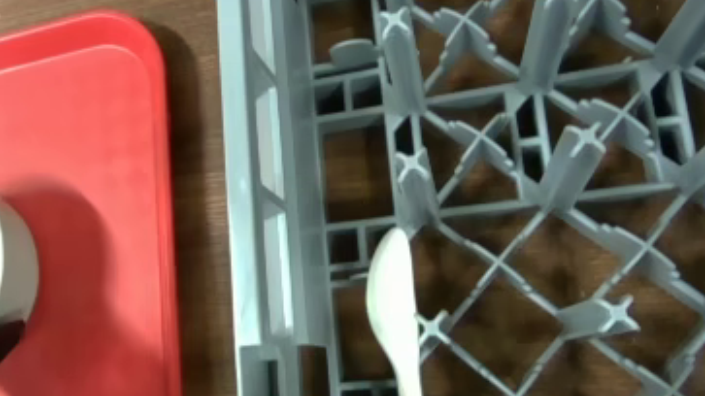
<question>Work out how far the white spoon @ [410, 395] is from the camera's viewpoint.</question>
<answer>approximately 9.5 inches</answer>
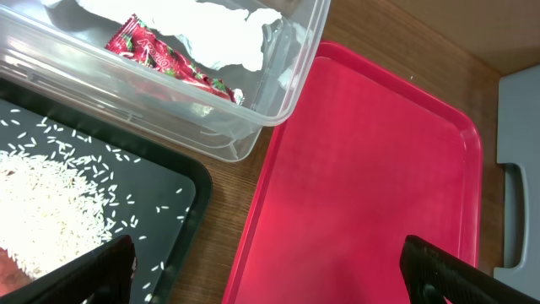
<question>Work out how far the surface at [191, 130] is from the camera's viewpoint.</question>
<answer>approximately 10.5 inches</answer>
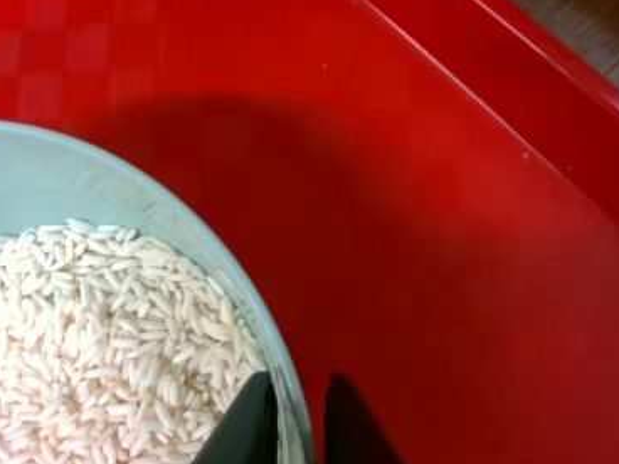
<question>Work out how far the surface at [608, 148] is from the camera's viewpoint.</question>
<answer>approximately 4.5 inches</answer>
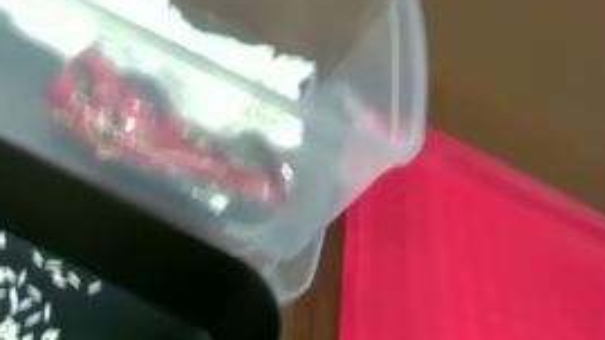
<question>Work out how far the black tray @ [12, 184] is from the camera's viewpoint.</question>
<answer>approximately 11.5 inches</answer>
